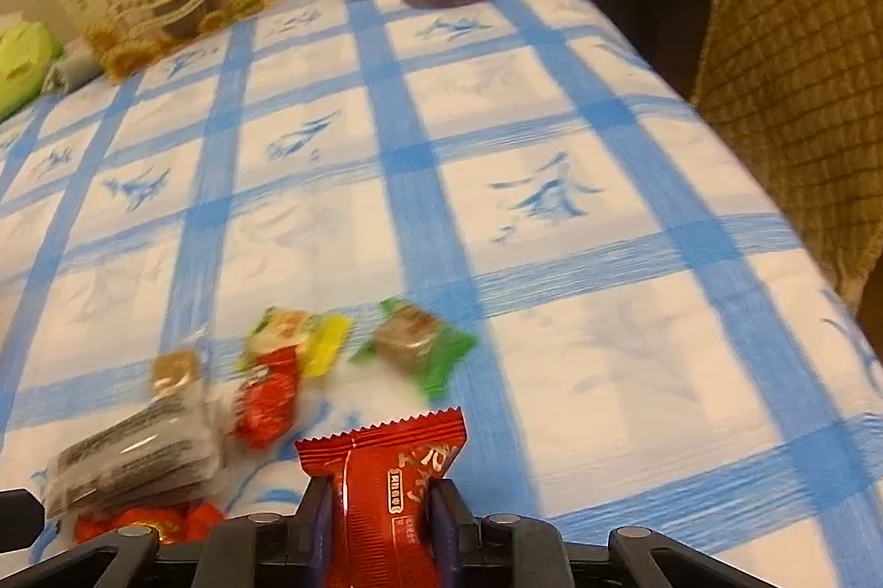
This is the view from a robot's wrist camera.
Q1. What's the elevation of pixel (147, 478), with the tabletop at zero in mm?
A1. About 22 mm.

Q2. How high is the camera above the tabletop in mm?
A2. About 180 mm.

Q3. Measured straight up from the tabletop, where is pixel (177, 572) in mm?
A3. About 102 mm.

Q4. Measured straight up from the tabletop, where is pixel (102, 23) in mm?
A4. About 68 mm.

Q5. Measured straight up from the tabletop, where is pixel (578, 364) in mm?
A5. About 0 mm.

